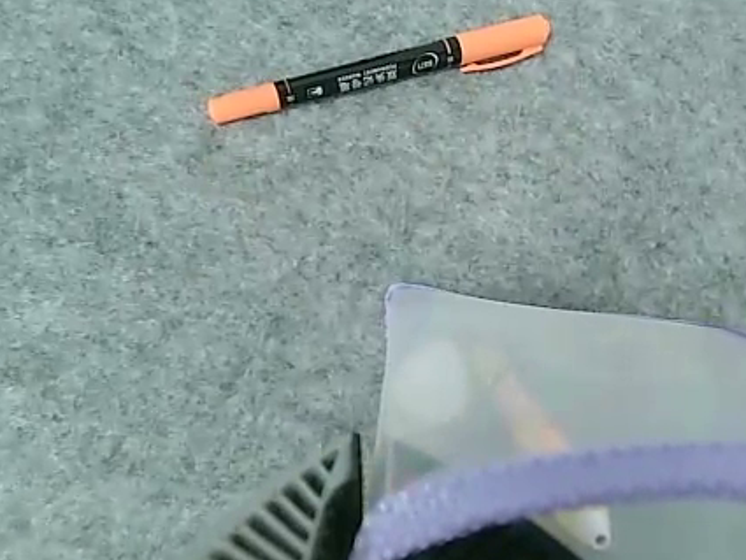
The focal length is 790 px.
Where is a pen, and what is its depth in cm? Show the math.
Location: (495, 46)
Opposite edges: (211, 117), (550, 32)
Apparent span = sqrt((550 - 211)**2 + (117 - 32)**2) = 349 px
Real span ~ 14.1 cm
Distance from the camera = focal length * real span / apparent span = 790 * 14.1 / 349 = 31.9 cm
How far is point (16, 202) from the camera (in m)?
0.277
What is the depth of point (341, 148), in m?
0.306
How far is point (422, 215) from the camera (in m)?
0.307
